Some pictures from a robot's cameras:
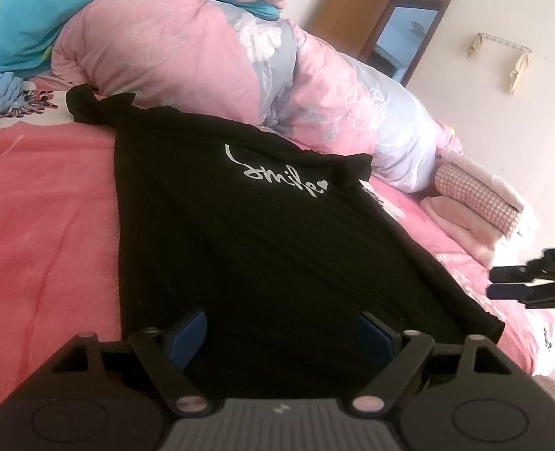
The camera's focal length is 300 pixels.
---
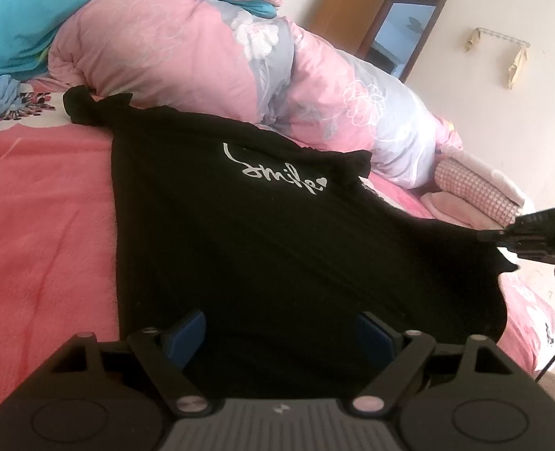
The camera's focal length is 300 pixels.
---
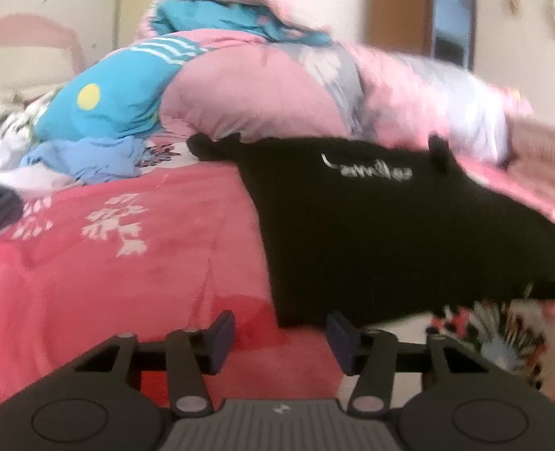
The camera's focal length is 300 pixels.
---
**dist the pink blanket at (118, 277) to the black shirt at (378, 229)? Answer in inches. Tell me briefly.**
Looks like 9.7 inches.

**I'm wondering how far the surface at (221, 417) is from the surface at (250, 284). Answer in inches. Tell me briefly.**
Roughly 6.3 inches.

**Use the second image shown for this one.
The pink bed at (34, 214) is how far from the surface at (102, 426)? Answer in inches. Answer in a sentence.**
They're about 6.5 inches apart.

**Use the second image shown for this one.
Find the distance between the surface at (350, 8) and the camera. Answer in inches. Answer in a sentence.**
Its depth is about 83.9 inches.

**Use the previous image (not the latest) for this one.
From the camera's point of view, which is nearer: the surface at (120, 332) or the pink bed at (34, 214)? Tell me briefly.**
Looks like the surface at (120, 332).

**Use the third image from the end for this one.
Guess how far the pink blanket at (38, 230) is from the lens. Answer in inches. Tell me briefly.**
Approximately 5.4 inches.

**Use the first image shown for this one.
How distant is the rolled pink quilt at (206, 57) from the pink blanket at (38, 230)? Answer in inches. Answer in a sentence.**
It comes to 16.0 inches.

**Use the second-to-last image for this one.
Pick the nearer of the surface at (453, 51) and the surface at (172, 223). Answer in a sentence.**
The surface at (172, 223) is the nearer one.

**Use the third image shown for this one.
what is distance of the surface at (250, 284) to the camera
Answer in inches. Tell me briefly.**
Roughly 8.4 inches.

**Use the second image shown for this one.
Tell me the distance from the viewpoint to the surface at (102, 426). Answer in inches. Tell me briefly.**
Depth: 1.7 inches.

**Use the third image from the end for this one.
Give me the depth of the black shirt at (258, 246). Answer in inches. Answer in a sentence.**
It's roughly 9.3 inches from the lens.

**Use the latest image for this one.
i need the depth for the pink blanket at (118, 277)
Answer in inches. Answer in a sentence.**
The depth is 7.8 inches.

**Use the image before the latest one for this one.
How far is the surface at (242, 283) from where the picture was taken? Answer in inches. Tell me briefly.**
7.4 inches, roughly.

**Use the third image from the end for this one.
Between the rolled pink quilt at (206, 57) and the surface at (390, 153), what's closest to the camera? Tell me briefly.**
Going with the rolled pink quilt at (206, 57).

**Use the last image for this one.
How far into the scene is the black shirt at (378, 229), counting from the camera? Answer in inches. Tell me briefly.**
11.8 inches from the camera.

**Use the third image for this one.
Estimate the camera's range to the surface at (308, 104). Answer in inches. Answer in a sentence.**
Its depth is about 23.8 inches.

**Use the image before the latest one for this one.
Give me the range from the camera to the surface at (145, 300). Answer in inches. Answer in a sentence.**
Its depth is about 5.5 inches.

